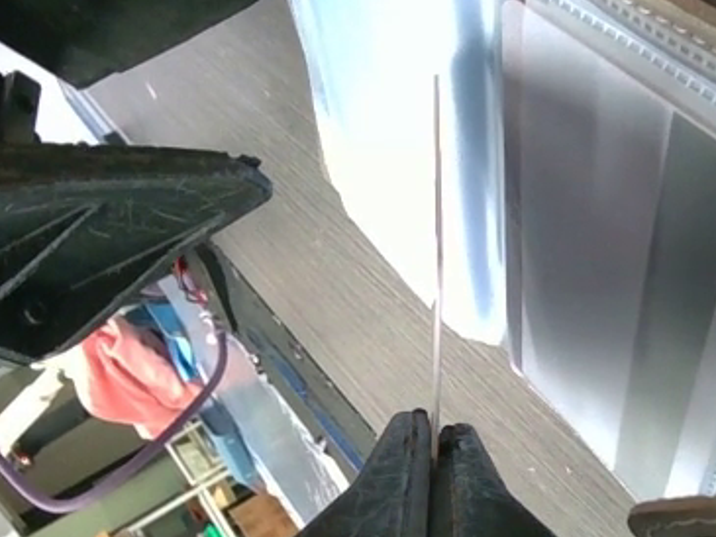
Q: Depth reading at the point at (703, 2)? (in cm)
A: approximately 9.8 centimeters
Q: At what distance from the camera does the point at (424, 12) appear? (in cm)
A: approximately 13.7 centimeters
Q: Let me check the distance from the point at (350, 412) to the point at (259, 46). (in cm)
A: approximately 20.1 centimeters
